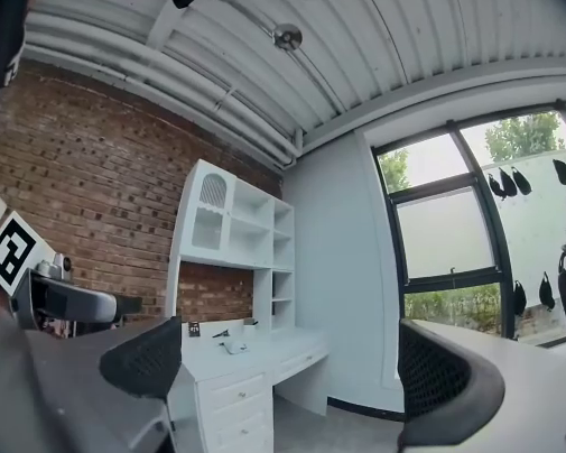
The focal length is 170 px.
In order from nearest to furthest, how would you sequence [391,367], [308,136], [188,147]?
[391,367], [188,147], [308,136]

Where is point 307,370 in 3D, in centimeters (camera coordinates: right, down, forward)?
(21.5, 123.7, 115.4)

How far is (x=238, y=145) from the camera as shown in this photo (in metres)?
1.77

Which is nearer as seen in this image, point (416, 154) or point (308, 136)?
point (416, 154)

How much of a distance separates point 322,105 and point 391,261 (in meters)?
1.77

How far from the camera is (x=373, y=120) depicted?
152.3 centimetres

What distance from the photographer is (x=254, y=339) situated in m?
0.98

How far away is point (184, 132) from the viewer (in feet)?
4.39

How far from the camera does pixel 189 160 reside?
1.33m

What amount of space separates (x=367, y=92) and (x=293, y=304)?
7.407 ft

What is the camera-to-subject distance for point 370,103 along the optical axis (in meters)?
1.47

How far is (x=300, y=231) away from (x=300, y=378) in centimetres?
142.4

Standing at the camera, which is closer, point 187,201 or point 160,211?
point 187,201

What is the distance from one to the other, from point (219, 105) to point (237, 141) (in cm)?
46.4

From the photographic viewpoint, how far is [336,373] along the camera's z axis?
105.5cm

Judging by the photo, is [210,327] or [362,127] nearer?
[210,327]

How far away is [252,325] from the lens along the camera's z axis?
1.13 m

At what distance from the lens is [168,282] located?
0.90m

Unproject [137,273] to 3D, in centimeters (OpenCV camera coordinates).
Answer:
(-93.3, 27.9, 85.5)

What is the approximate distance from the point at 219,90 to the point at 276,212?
4.056ft

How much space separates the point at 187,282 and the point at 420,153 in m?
2.43

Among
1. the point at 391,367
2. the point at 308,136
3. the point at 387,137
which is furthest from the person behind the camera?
the point at 308,136

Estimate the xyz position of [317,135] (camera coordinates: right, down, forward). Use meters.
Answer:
(0.411, -1.096, 1.889)
